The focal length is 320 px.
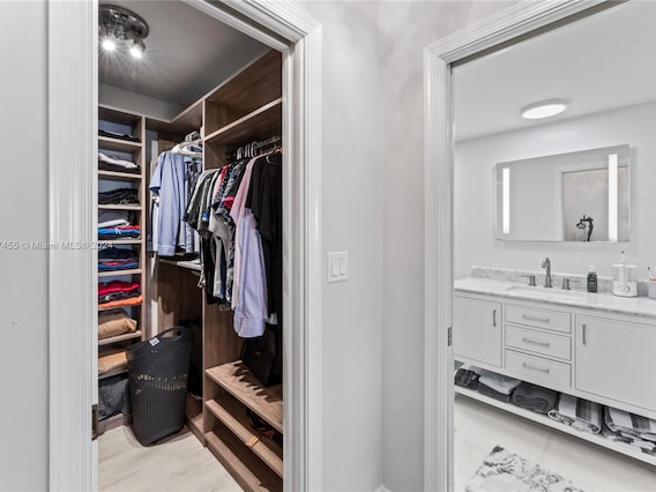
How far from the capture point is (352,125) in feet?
4.31

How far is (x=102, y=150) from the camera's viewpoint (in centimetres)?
253

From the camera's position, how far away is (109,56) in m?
2.04

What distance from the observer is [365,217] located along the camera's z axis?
4.52 feet

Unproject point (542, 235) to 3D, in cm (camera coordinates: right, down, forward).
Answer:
(184, -9, 274)

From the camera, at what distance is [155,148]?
271 cm

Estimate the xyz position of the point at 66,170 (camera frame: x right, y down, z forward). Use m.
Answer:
(-0.51, -0.15, 0.64)

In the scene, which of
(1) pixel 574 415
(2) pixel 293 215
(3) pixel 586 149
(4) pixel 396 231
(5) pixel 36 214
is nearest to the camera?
(5) pixel 36 214

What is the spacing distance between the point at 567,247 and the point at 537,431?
1424 mm

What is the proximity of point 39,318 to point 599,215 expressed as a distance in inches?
127

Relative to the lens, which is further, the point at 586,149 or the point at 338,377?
the point at 586,149

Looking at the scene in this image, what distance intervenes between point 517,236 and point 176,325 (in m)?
3.08

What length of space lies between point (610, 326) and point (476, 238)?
1409 mm

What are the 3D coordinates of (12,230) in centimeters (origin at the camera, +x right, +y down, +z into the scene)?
(-58, -3, 61)

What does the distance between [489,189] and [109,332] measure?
3380 mm

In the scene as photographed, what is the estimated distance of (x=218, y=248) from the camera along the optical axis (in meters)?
1.73

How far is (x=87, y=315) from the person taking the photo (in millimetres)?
675

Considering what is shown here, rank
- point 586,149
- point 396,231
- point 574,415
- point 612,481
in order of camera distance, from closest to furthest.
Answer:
point 396,231 < point 612,481 < point 574,415 < point 586,149

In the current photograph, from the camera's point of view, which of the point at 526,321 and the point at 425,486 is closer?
the point at 425,486

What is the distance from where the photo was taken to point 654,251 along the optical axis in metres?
2.21

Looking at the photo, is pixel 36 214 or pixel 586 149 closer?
pixel 36 214

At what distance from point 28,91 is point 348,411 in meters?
1.35

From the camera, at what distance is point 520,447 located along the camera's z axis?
6.62ft
